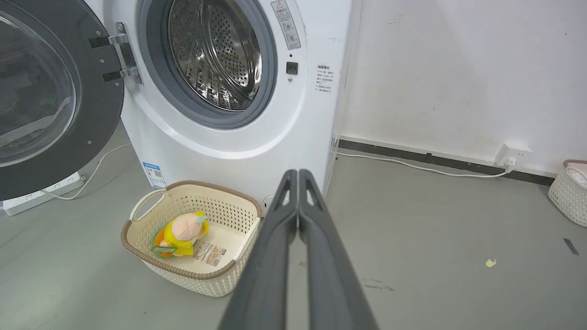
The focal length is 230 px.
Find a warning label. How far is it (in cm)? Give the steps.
Pixel: (324, 74)
Edge pixels: (323, 91), (326, 65)
Apparent size = sqrt((326 - 323)**2 + (91 - 65)**2) = 26 px
Physical size ~ 4.5 cm
Depth = focal length * physical size / apparent size = 230 * 4.5 / 26 = 39.8 cm
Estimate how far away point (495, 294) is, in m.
0.55
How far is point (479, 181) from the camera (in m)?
0.91
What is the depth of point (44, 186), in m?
0.49
